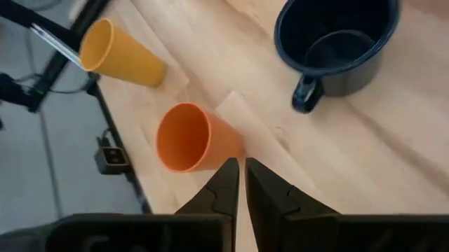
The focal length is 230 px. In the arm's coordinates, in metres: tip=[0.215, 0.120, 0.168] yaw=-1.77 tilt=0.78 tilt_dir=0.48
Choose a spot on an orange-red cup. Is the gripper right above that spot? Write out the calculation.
Orange-red cup: pixel (186, 137)
Going straight down, the gripper lands at: (314, 172)
Gap right in the picture ≈ -0.145 m
Gap up in the picture ≈ 0.046 m
Picture right, in the arm's axes = (cos(yaw), sin(yaw)) = (cos(-1.77), sin(-1.77)) = (-0.198, -0.980)
Picture up, in the arm's axes = (-sin(yaw), cos(yaw)) = (0.980, -0.198)
Move = gap right · picture right + gap up · picture up = -0.145 · (-0.198, -0.980) + 0.046 · (0.980, -0.198) = (0.074, 0.133) m
Goal = tip + move = (0.215, 0.120) + (0.074, 0.133) = (0.289, 0.253) m
Distance to move = √(0.074² + 0.133²) = 0.152 m
Lined up (within 0.02 m)? 0.152 ≥ 0.02, so no
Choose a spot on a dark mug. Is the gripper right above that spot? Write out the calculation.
Dark mug: pixel (337, 42)
Going straight down, the gripper lands at: (314, 172)
Gap right in the picture ≈ 0.040 m
Gap up in the picture ≈ 0.158 m
Picture right, in the arm's axes = (cos(yaw), sin(yaw)) = (cos(-1.77), sin(-1.77)) = (-0.198, -0.980)
Picture up, in the arm's axes = (-sin(yaw), cos(yaw)) = (0.980, -0.198)
Move = gap right · picture right + gap up · picture up = 0.040 · (-0.198, -0.980) + 0.158 · (0.980, -0.198) = (0.147, -0.070) m
Goal = tip + move = (0.215, 0.120) + (0.147, -0.070) = (0.362, 0.050) m
Distance to move = √(0.147² + (-0.070)²) = 0.163 m
Lined up (within 0.02 m)? 0.163 ≥ 0.02, so no
